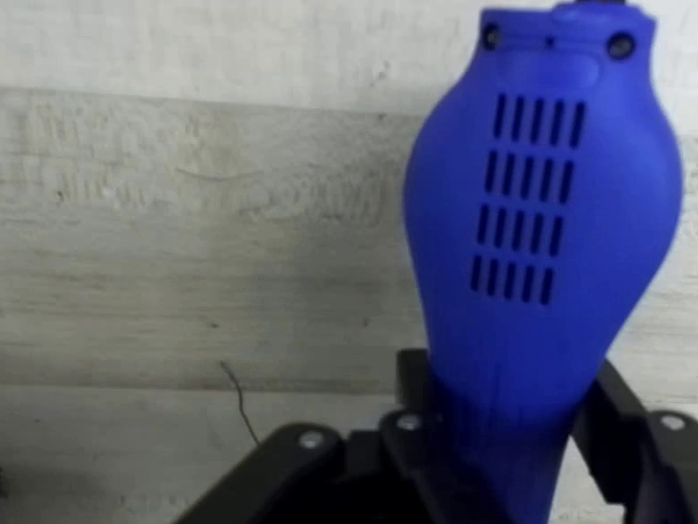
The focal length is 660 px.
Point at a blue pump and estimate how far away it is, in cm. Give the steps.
Pixel: (545, 181)
Opposite edges: (404, 192), (641, 296)
Apparent span = √((641 − 404)² + (296 − 192)²) = 259 px
Actual span ≈ 5.2 cm
Distance = focal length × actual span / apparent span = 660 × 5.2 / 259 = 13.3 cm
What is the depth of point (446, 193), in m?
0.129
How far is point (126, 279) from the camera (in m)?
0.200
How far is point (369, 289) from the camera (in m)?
0.207
